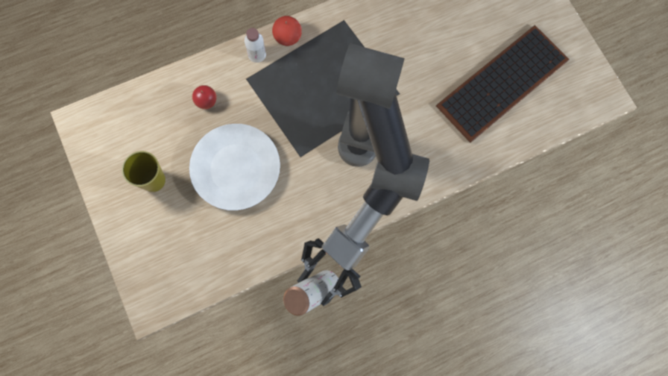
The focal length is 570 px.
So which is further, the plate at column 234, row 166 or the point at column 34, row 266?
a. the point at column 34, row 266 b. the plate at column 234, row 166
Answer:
a
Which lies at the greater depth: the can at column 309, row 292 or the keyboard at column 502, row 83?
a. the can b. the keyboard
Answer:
b
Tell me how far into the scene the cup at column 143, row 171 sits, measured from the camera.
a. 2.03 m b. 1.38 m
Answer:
b
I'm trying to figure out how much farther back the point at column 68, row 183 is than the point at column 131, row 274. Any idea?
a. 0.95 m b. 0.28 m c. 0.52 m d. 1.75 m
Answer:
a
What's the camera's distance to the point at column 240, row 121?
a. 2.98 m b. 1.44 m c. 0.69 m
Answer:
b
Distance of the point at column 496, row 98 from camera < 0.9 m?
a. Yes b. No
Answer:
b
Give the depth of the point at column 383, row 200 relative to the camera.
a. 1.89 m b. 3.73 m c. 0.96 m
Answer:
c
